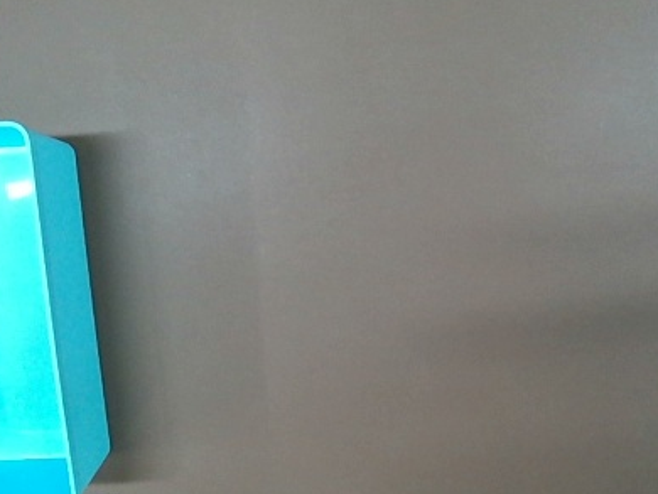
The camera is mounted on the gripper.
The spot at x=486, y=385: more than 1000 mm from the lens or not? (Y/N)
N
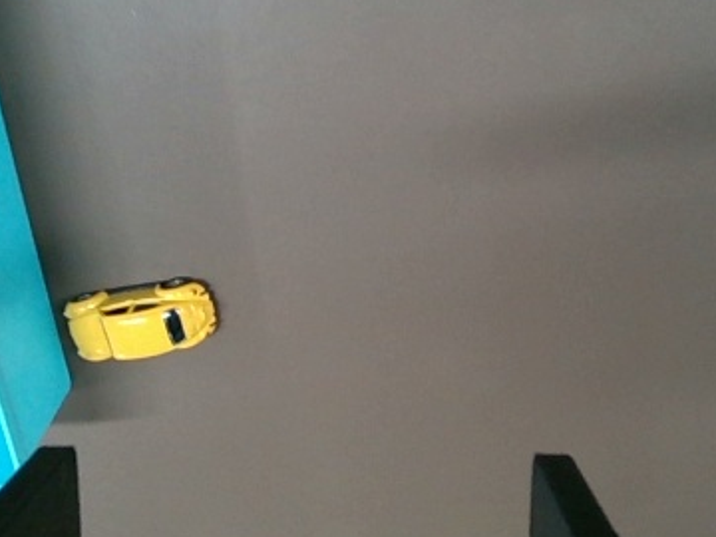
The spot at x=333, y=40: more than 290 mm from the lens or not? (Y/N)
Y
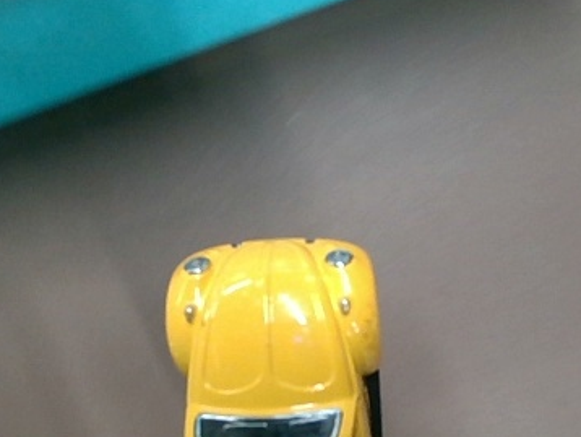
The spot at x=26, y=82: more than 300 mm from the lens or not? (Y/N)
N
